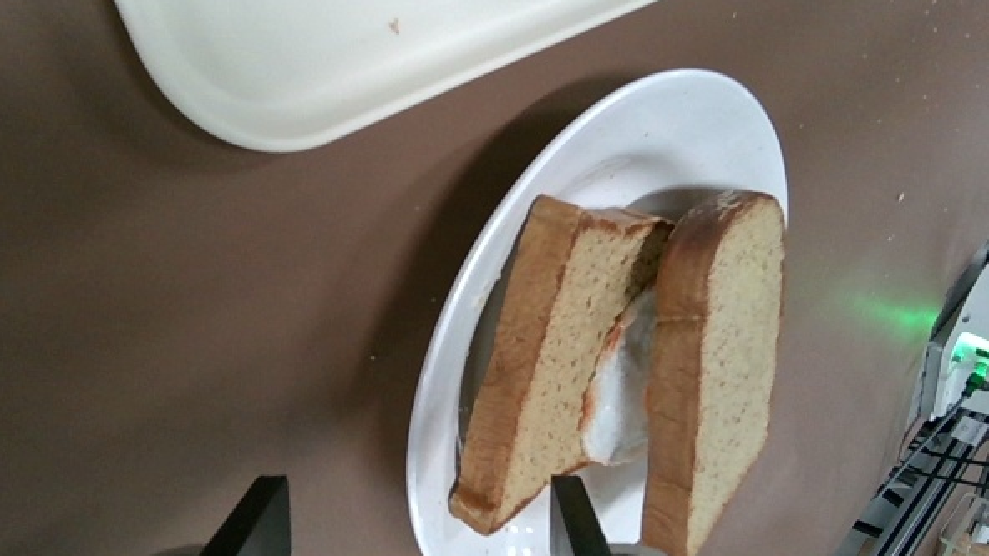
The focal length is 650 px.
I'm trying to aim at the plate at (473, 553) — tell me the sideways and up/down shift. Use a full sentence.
Aiming the tool tip at the plate at (473, 553) without moving forward requires 1.5 centimetres right and 5.1 centimetres down.
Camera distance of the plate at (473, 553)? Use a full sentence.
The estimated depth of the plate at (473, 553) from the camera is 23.5 centimetres.
